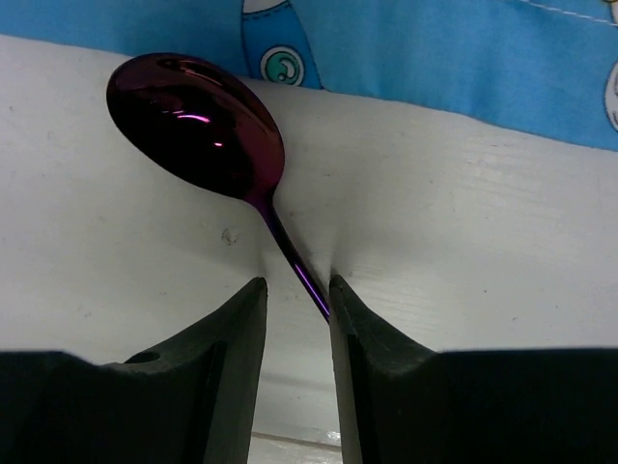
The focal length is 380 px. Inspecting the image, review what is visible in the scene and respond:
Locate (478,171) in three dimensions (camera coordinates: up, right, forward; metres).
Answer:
(0.019, 0.051, 0.115)

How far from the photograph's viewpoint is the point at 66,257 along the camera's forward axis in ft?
0.51

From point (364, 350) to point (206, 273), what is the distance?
0.306ft

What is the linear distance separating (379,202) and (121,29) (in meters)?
0.09

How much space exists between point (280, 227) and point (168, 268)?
5.4 cm

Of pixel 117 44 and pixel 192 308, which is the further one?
pixel 192 308

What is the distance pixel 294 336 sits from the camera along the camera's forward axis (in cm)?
17.4

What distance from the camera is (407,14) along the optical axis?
0.09 m

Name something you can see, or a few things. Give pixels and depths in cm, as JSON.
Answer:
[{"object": "purple spoon", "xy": [198, 121], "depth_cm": 9.4}]

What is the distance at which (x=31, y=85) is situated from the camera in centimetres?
11.1

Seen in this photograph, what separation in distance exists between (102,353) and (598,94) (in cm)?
23.1

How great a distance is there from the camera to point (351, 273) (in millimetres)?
146

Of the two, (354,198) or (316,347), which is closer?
(354,198)

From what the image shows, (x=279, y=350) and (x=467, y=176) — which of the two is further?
(x=279, y=350)

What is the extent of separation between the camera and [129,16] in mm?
96

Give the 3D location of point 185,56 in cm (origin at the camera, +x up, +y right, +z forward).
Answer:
(4.2, -3.0, 9.0)

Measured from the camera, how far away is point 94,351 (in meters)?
0.20

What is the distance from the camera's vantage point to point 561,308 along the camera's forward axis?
0.484ft
